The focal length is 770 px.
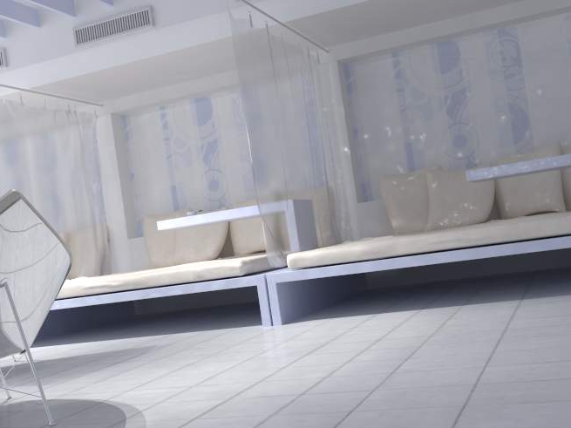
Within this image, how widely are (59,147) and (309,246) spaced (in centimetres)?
256

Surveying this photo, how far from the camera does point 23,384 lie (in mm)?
3400

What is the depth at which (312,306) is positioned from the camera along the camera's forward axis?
496 centimetres

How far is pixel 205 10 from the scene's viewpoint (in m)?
5.69

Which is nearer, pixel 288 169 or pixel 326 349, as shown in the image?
pixel 326 349

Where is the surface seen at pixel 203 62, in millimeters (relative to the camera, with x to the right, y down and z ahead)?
(-663, -1224, 6257)

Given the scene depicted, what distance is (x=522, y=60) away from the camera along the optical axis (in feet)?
20.0

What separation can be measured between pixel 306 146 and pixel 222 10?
1161mm

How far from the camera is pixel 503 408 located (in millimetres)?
1867

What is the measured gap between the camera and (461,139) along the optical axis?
625 centimetres

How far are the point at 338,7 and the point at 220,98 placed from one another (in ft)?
6.31

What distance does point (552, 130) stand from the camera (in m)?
6.02

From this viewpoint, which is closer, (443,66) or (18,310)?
(18,310)

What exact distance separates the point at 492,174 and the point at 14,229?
318cm

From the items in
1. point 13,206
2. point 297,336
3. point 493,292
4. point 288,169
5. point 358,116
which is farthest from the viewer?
point 358,116

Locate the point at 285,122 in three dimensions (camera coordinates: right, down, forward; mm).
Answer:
(-2, -606, 5152)

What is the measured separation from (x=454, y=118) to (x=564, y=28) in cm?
103

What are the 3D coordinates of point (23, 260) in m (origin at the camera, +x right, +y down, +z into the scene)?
(-0.87, 0.15, 2.53)

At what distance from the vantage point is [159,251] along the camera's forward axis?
6822 millimetres

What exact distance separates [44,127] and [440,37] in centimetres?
327

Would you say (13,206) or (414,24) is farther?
(414,24)

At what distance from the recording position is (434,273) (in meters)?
6.14

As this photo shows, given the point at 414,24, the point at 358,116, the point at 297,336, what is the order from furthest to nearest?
the point at 358,116 → the point at 414,24 → the point at 297,336
